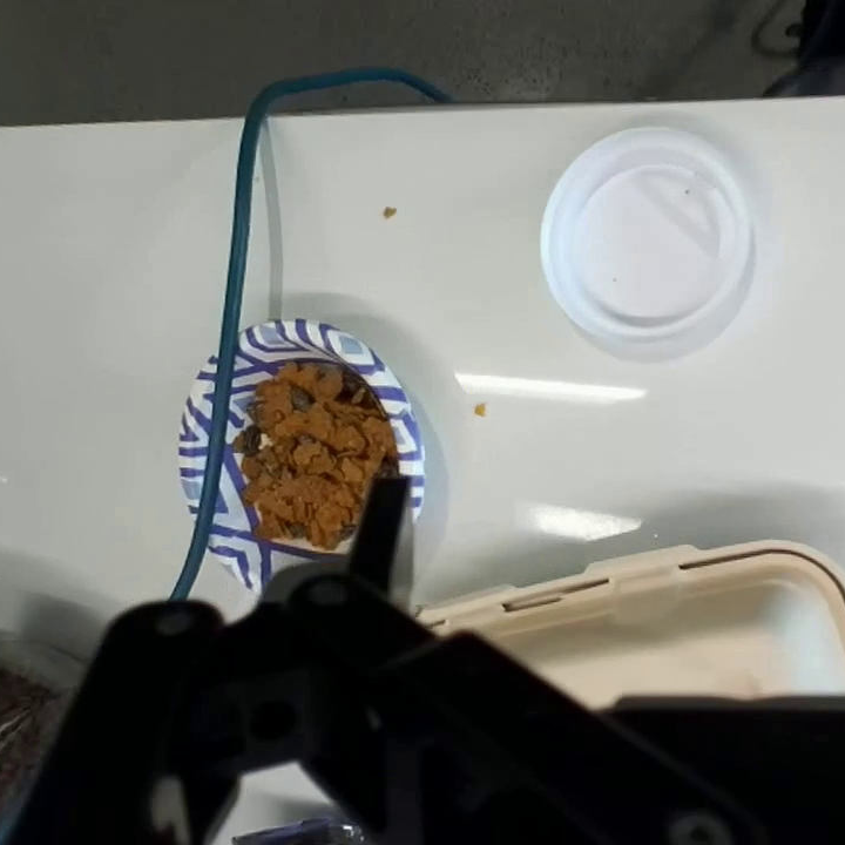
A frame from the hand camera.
If the bowl at (281, 342) had to go to where the white round lid at (646, 232) is, what would the move be in the camera's left/right, up/down and forward/back directions? Report lengths in centimetres.

Right 17.6 cm, up 4.4 cm and back 5.1 cm

In terms of width, is the white round lid smaller than 20 cm? Reply YES or NO.

YES

